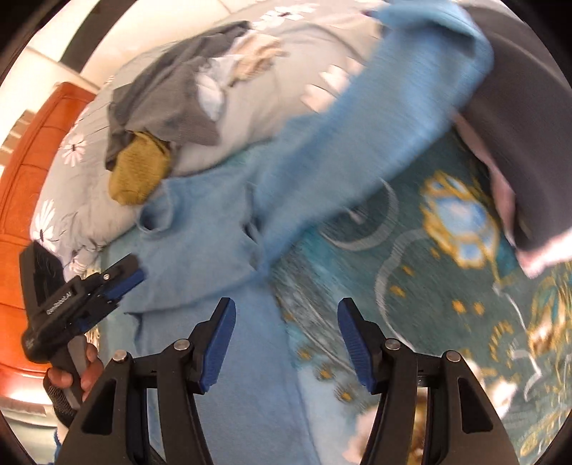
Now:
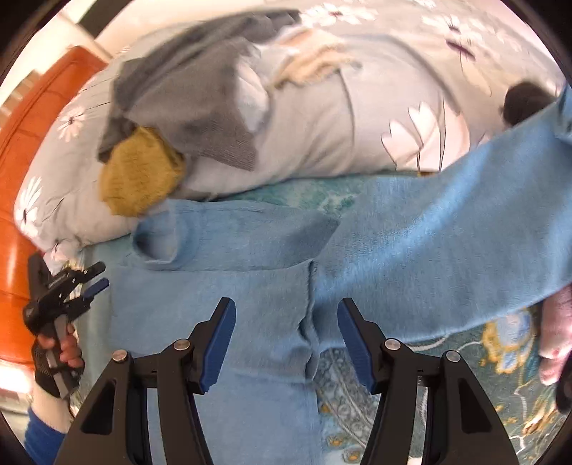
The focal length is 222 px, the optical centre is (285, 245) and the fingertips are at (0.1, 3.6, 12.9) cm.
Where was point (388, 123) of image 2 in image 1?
[303, 87]
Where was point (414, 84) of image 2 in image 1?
[326, 54]
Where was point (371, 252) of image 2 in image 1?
[293, 169]
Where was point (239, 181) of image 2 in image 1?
[211, 157]
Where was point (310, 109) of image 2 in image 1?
[252, 95]
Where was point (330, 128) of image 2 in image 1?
[266, 104]
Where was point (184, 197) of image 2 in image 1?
[174, 176]
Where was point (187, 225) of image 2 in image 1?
[178, 195]
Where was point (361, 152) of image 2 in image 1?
[290, 113]
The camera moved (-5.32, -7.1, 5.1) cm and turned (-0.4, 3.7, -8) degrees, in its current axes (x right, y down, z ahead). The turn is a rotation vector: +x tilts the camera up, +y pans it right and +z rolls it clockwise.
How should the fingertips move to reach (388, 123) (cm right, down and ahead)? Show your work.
In image 1: (303, 87)
Lens distortion: too large to triangulate
Depth by eye ~ 15.4 cm
Right of the camera ~ 8.9 cm
Down from the camera ~ -10.5 cm
Offset = (right, down, depth) - fingertips = (8.9, -10.5, 15.4) - (0.1, 3.6, 12.9) = (8.8, -14.1, 2.5) cm
Between the fingers? no
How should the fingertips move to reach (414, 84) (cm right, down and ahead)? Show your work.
In image 1: (326, 54)
Lens distortion: too large to triangulate
Depth by eye ~ 14.1 cm
Right of the camera ~ 12.3 cm
Down from the camera ~ -15.3 cm
Offset = (right, down, depth) - fingertips = (12.3, -15.3, 14.1) - (0.1, 3.6, 12.9) = (12.2, -18.9, 1.2) cm
Between the fingers? no
